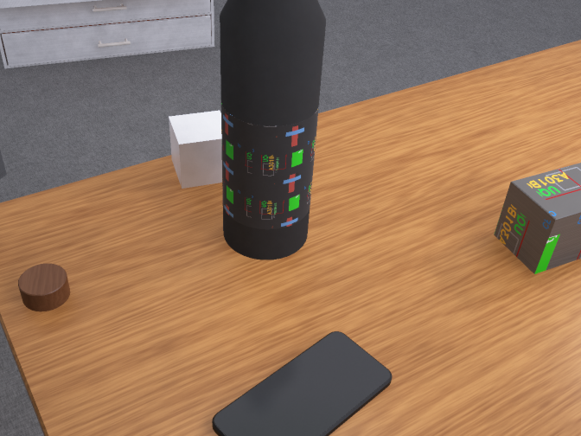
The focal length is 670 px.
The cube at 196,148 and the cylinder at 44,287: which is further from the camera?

The cube

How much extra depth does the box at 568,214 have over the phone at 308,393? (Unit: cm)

9.5 centimetres

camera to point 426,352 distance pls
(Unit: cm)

58.8 centimetres

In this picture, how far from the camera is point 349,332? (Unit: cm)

60.2 centimetres

